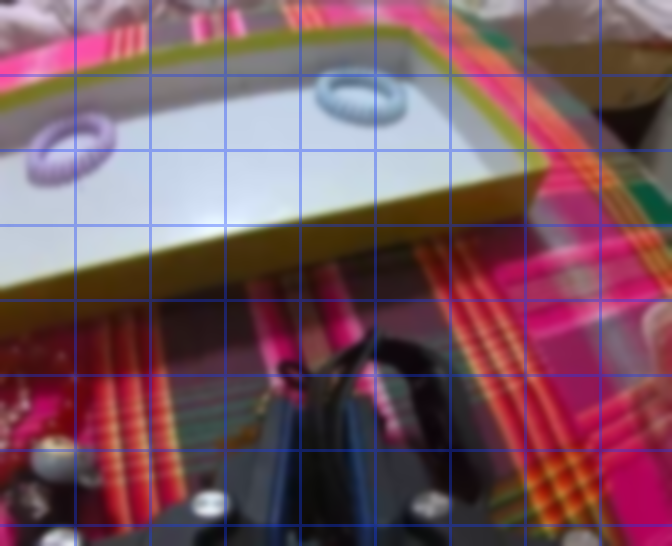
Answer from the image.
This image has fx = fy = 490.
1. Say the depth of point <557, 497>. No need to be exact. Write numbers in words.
One hundred fifty-three millimetres
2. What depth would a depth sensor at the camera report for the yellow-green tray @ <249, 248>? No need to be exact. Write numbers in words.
One hundred eighty millimetres
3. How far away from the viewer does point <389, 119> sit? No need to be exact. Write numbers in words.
Two hundred seventy-six millimetres
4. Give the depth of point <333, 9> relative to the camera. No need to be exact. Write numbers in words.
Three hundred seventy-nine millimetres
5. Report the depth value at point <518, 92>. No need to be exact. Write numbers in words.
Three hundred twenty-six millimetres
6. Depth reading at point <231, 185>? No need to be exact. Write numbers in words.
Two hundred twenty-nine millimetres
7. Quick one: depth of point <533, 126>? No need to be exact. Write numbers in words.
Two hundred ninety-eight millimetres
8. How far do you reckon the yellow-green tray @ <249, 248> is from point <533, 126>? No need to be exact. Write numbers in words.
Two hundred twenty millimetres
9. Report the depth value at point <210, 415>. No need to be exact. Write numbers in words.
One hundred sixty-two millimetres
